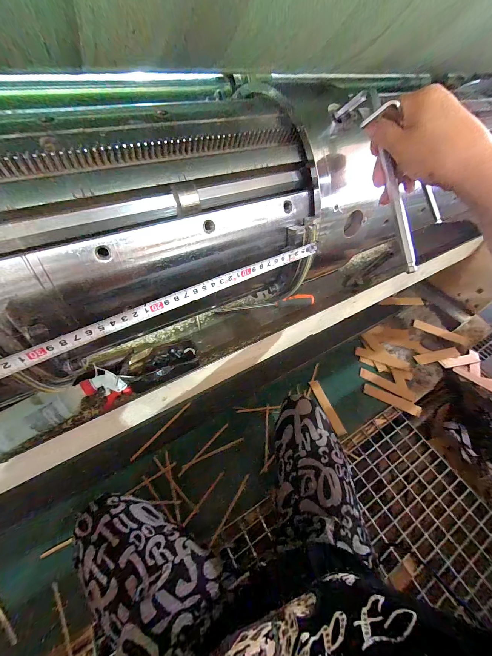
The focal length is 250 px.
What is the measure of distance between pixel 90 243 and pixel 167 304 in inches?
3.15

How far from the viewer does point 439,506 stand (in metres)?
0.761

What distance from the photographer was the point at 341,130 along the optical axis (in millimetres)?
316

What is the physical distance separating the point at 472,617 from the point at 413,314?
37.65 inches

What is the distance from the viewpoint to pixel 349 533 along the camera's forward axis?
18.86 inches

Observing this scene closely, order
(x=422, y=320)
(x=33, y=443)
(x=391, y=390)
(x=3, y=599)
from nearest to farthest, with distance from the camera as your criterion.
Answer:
(x=33, y=443)
(x=3, y=599)
(x=391, y=390)
(x=422, y=320)

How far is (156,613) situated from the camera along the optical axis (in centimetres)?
40.7

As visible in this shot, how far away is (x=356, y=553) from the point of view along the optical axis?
460 millimetres

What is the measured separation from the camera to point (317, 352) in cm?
104.0

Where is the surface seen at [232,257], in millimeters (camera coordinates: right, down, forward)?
(-15, -80, 286)

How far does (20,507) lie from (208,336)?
69.1cm

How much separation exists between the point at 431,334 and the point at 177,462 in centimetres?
115.2

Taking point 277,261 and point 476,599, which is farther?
point 476,599

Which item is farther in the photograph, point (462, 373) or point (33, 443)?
point (462, 373)

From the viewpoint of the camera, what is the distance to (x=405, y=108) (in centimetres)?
22.7

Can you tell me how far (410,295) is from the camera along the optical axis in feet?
3.718

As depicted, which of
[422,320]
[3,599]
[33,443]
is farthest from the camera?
[422,320]

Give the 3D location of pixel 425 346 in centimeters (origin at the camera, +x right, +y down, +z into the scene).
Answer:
(78.6, 7.9, 109.4)

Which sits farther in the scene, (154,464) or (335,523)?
(154,464)

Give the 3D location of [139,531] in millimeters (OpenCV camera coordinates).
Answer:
(-203, 389, 487)

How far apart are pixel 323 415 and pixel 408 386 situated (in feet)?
1.823

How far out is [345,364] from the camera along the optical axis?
1.042 meters

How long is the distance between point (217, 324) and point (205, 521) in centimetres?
57.9
